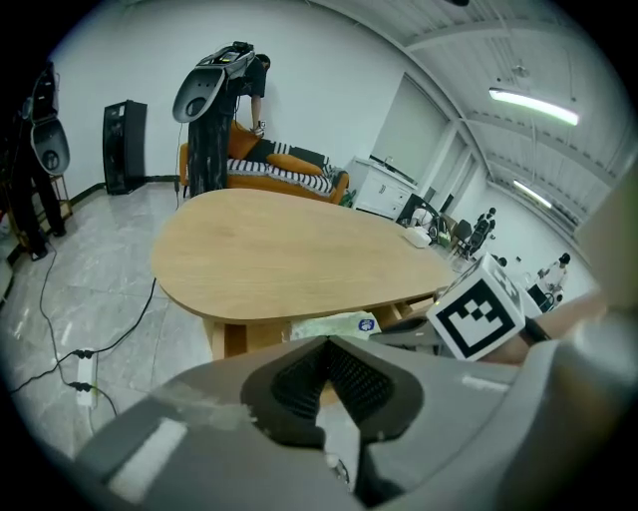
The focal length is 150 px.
Seen from the camera, the point at (259, 249) lies at a depth of 10 inches.
The point at (278, 164) sits 51 inches from the camera.
The distance from the camera to the point at (282, 170) comes out to 53 inches.
Relative to the camera, the point at (223, 173) is deeper than the point at (262, 245) by 30 inches.
The camera sees the point at (213, 177) at a depth of 40 inches.
The camera depth at the point at (269, 185) is 51 inches.
A straight line from the point at (269, 185) to the point at (213, 177) would be 20 inches long.
